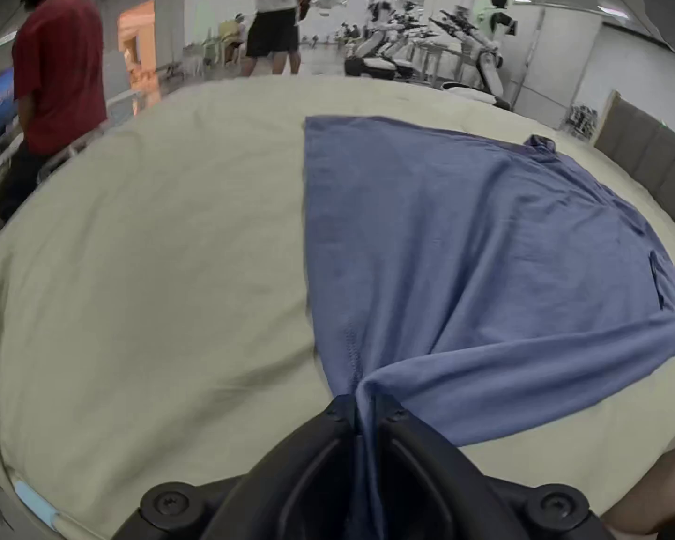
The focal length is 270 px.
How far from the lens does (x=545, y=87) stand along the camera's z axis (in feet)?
6.301

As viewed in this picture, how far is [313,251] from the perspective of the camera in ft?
0.584

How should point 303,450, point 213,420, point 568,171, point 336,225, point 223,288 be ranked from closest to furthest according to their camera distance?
point 303,450, point 213,420, point 223,288, point 336,225, point 568,171

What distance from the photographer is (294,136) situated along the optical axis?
1.069 ft

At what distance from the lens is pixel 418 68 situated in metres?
3.820

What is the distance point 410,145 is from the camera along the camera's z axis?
1.043 feet

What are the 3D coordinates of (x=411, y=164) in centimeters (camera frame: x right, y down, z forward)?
(8.0, -12.0, 27.6)

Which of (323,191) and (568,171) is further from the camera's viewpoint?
(568,171)

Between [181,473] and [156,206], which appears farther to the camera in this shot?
[156,206]

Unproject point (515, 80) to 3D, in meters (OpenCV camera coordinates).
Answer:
(2.237, -2.562, 2.391)

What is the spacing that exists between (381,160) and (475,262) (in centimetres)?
16.2

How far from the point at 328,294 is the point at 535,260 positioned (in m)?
0.178

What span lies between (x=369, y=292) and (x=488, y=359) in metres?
0.085

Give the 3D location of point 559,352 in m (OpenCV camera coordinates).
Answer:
(0.157, 0.058, 0.139)

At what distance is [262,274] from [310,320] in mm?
45

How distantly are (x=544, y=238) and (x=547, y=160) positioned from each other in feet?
1.042

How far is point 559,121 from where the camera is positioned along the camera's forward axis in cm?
186.5

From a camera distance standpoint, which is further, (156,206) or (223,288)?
(156,206)

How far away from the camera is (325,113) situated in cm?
41.6

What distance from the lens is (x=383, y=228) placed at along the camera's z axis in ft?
0.643

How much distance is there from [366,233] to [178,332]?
0.460 feet

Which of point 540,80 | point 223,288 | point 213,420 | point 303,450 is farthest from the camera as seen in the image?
point 540,80

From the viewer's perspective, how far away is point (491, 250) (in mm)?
184
